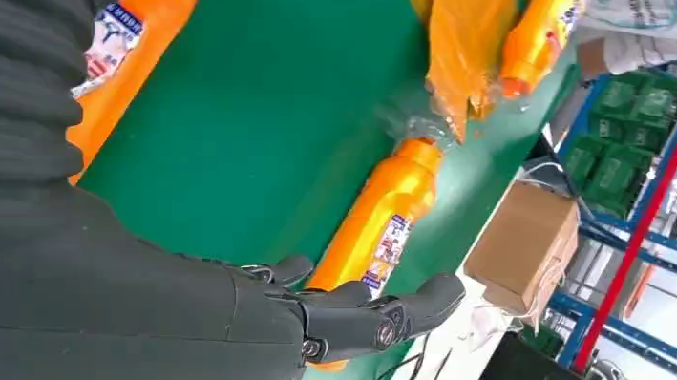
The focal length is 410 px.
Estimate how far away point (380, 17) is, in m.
0.397
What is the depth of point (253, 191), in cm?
36.6
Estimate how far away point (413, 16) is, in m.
0.431
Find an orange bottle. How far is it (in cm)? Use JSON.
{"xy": [397, 195], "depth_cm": 43.0}
